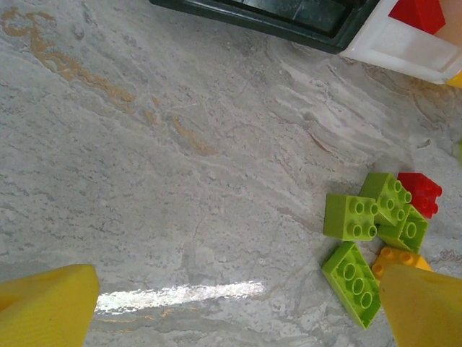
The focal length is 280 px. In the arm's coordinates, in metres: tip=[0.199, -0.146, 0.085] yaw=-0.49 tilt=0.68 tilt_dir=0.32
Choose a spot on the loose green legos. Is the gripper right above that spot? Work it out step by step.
Loose green legos: at (350, 217)
Spot straight below the gripper: (174, 239)
Error right in the image ≈ 0.120 m
Error up in the image ≈ 0.007 m
Image right, in the arm's axes = (cos(yaw), sin(yaw)) = (cos(-0.49), sin(-0.49)) = (0.882, -0.471)
Image up, in the arm's axes = (-sin(yaw), cos(yaw)) = (0.471, 0.882)
Move = error right × image right + error up × image up = 0.120 × (0.882, -0.471) + 0.007 × (0.471, 0.882) = (0.109, -0.050) m
New position = tip + move = (0.199, -0.146) + (0.109, -0.050) = (0.308, -0.196) m
Distance to move = √(0.109² + (-0.050)²) = 0.120 m
Lined up (within 0.02 m)? 0.120 ≥ 0.02, so no
